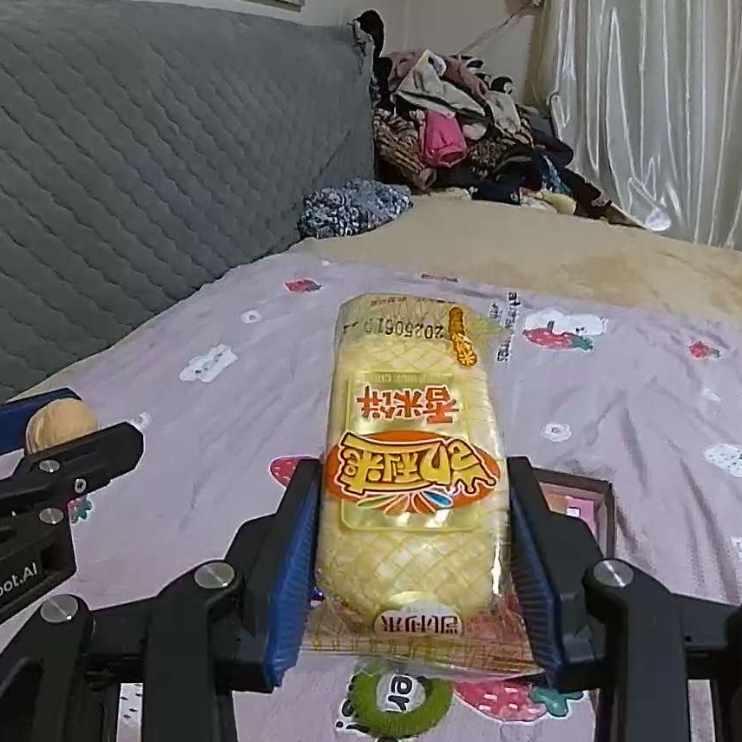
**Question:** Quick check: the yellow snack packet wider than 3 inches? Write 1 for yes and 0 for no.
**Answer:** 0

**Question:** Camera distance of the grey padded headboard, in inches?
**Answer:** 26.2

